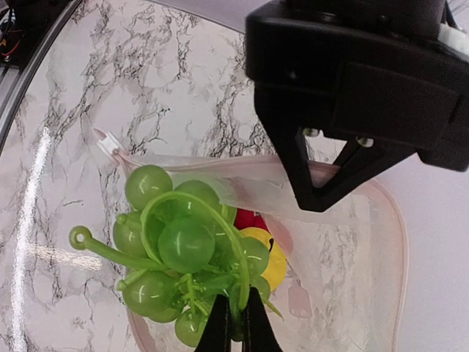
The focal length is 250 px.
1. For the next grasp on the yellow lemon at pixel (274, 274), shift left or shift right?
right
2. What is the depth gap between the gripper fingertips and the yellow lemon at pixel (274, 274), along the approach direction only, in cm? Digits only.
11
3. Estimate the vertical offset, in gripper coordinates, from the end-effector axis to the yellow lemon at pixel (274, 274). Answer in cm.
down: 11
